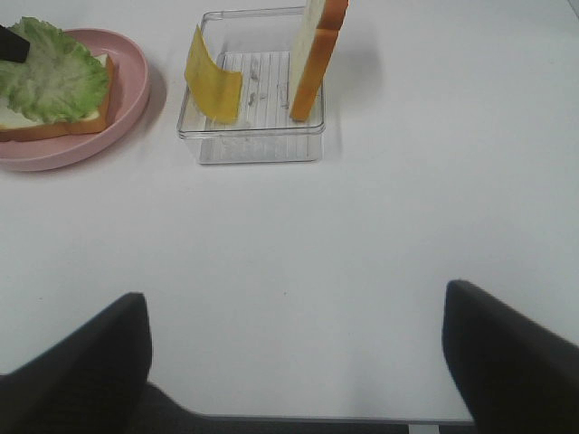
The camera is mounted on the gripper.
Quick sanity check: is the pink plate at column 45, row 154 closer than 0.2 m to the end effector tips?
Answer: nope
